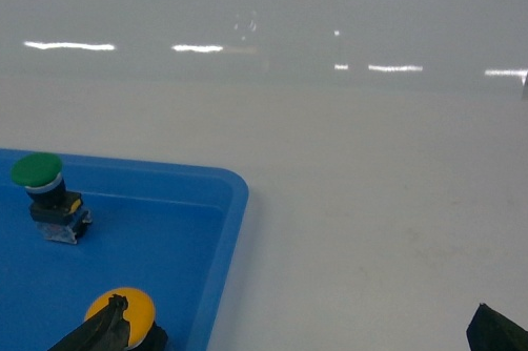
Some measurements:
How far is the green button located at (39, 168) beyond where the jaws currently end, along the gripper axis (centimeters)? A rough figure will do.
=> Something like 22 cm.
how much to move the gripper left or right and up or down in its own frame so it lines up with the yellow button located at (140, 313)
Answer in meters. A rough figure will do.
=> The gripper should go 0.08 m to the left and 0.09 m down.
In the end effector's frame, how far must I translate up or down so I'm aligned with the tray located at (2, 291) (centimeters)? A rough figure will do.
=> In the tool frame, the vertical correction needed to align with the tray located at (2, 291) is 15 cm down.
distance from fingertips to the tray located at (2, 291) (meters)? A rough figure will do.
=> Close to 0.32 m.
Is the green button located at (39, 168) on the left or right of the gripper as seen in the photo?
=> left
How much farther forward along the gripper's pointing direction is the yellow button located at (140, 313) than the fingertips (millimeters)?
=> Approx. 103 mm.
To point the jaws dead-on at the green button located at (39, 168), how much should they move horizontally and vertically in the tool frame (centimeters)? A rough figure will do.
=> The alignment correction needed for the green button located at (39, 168) in the gripper's frame is 18 cm to the left and 6 cm down.
